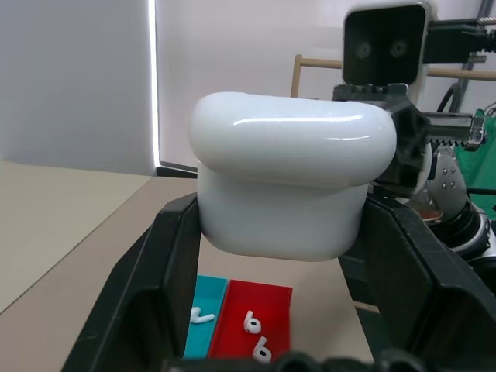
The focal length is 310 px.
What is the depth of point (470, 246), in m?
0.264
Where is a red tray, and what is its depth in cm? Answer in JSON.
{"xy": [269, 301], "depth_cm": 33.8}
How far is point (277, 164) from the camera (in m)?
0.075
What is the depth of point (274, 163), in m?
0.075
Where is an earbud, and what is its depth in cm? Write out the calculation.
Position in the image: (252, 325)
Edge pixels: (252, 311), (252, 333)
Size in the image = 333 − 311 = 22 px
Actual size ≈ 2.3 cm
Distance = focal length × actual size ÷ size in the image = 310 × 2.3 ÷ 22 = 32.4 cm
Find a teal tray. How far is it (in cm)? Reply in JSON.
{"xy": [211, 288], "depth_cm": 34.0}
